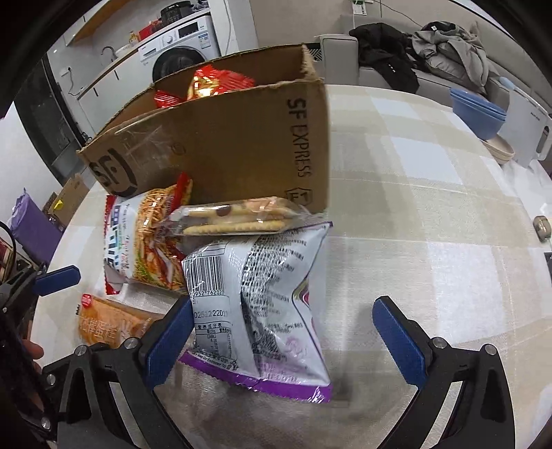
Input: How far into the scene is the point at (248, 183), counting from the camera, in cm? Digits only.
Output: 14.4
Input: Check the photo: how much farther is the point at (398, 174) than the point at (178, 400), in cm? Digits only.
Output: 8.7
Input: How far off is the point at (188, 324) from whoever took this picture, in cm? Digits only.
Output: 9.7
Input: quick check: the point at (360, 133) or the point at (239, 160) closer to cam?
Output: point at (239, 160)
Input: From the point at (188, 324), how far is the point at (248, 183), in cm? Digits only.
Output: 9.9
